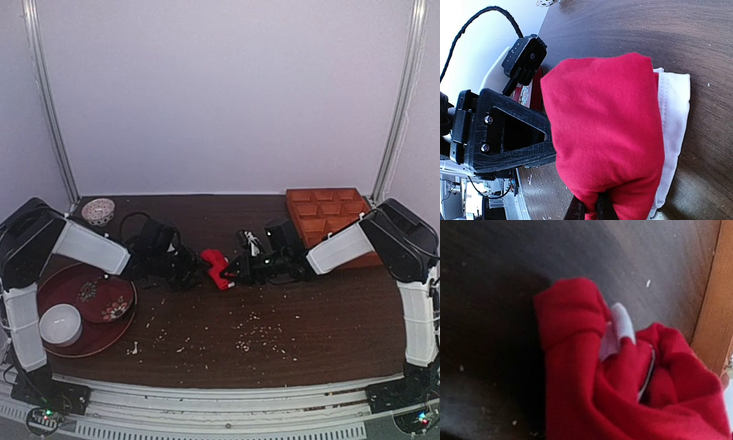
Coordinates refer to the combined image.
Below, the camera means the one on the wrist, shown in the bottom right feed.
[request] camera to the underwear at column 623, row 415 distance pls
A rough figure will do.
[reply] It's about 8 cm away.
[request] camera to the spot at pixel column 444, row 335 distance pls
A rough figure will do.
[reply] It's about 7 cm away.
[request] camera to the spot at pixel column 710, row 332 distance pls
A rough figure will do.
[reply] It's about 34 cm away.
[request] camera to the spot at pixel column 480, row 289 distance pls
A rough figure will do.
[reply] It's about 8 cm away.
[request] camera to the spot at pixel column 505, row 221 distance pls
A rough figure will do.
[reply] It's about 8 cm away.
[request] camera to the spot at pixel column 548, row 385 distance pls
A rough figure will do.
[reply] It's about 9 cm away.
